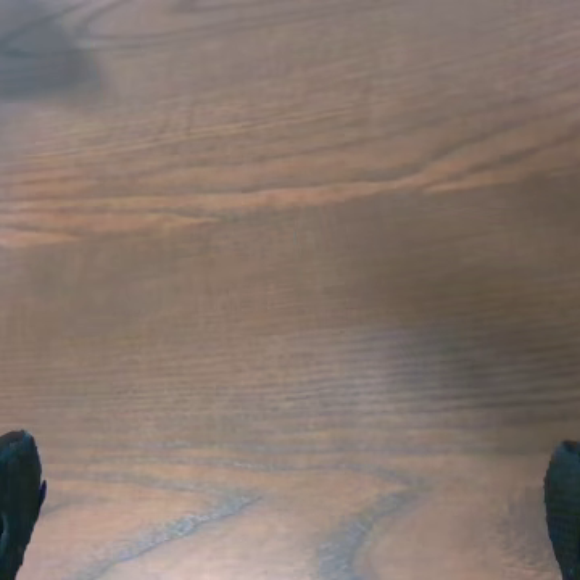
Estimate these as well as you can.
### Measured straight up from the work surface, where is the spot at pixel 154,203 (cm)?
0.0 cm

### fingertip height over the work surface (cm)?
18.8 cm

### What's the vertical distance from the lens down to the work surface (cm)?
28.6 cm

